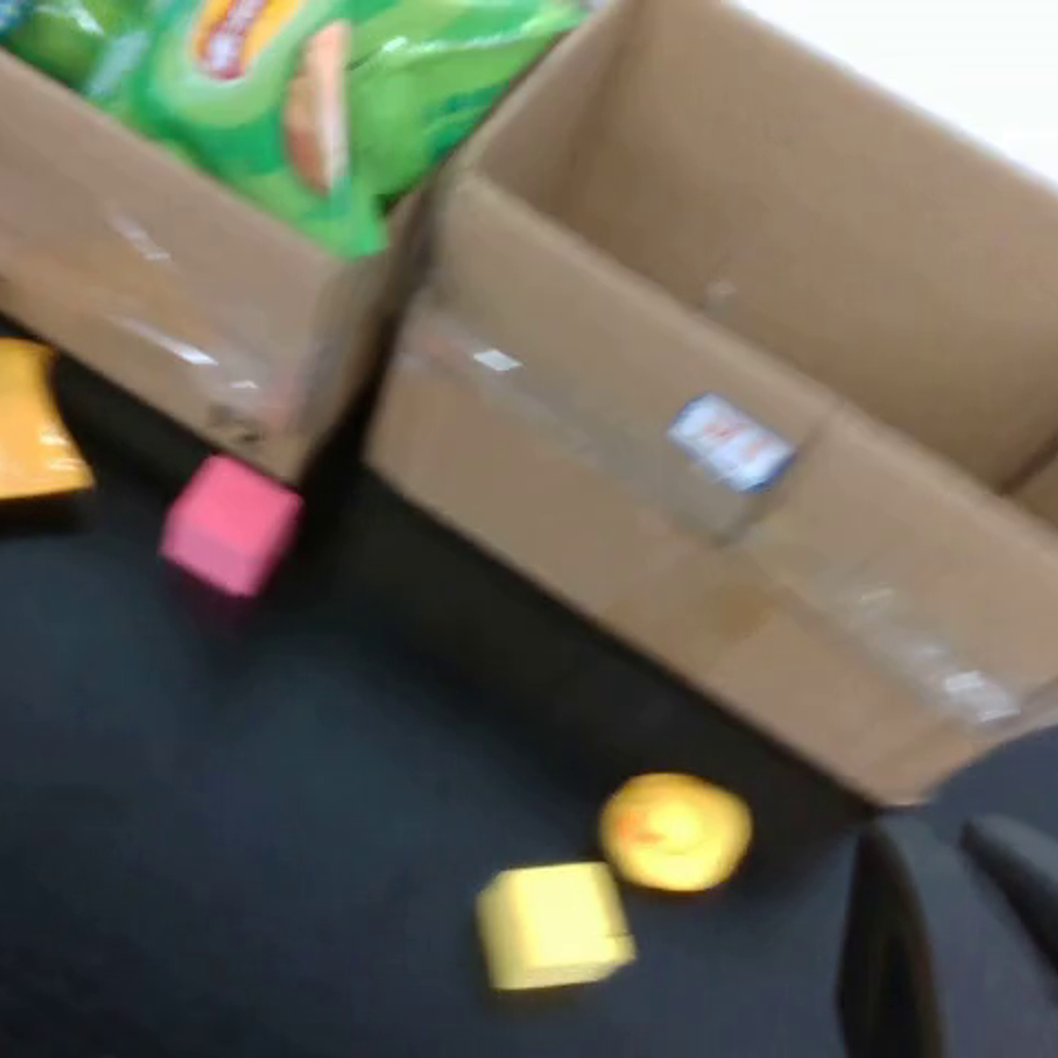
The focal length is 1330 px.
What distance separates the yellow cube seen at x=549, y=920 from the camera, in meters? about 0.477 meters
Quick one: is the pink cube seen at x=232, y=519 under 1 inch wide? no
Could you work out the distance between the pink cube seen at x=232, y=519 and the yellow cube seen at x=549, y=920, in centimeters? about 20.2 centimeters
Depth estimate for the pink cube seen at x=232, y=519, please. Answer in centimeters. about 54.5 centimeters
